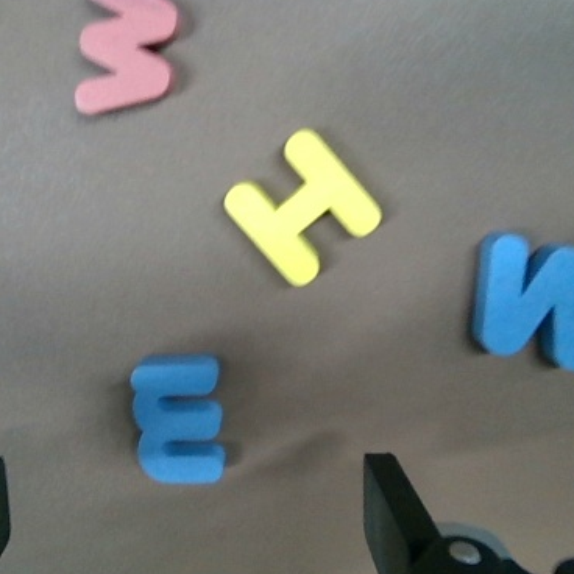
Determine the lateral and vertical displacement of the end effector required to align it with the blue letter at (551, 295) in the gripper's frame. [cm] Digits only. Count right and up as positive. (9.3, 4.8)
